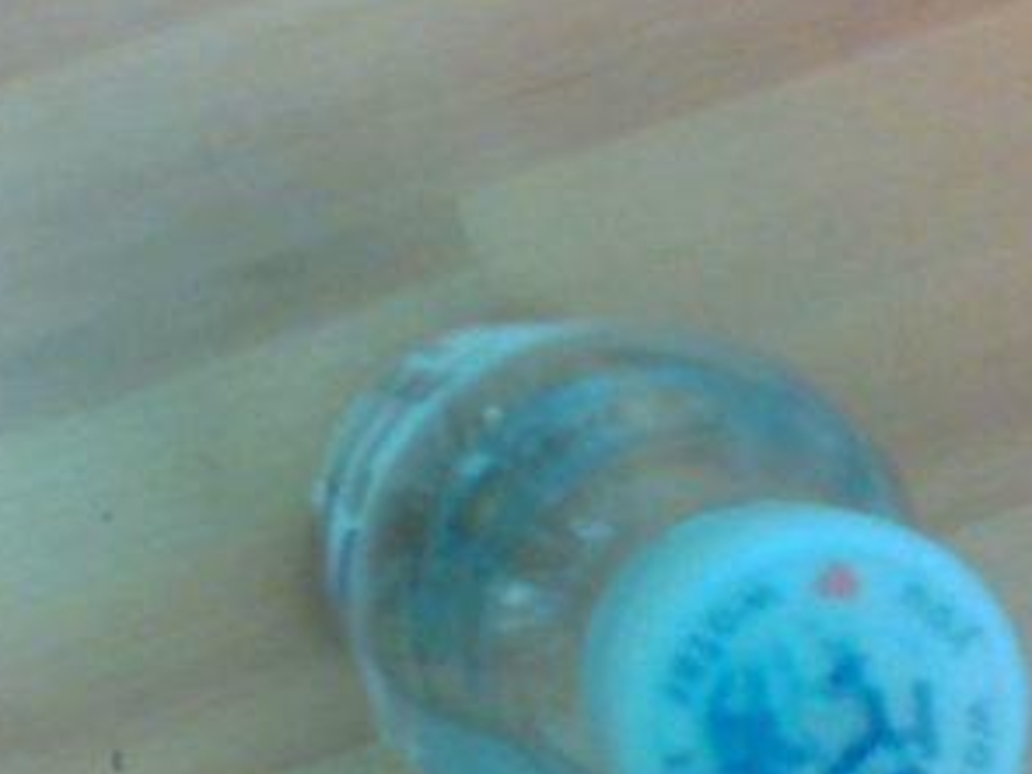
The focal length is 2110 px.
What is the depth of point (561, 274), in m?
0.369
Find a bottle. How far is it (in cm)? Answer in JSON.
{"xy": [648, 625], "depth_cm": 17.2}
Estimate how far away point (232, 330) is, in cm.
36.5
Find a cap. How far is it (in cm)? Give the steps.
Pixel: (806, 681)
Edges: (589, 712), (1030, 712)
Span in pixels = 1030 − 589 = 441 px
Actual span ≈ 3.5 cm
Distance from the camera = focal length × actual span / span in pixels = 2110 × 3.5 / 441 = 16.7 cm
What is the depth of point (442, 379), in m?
0.271
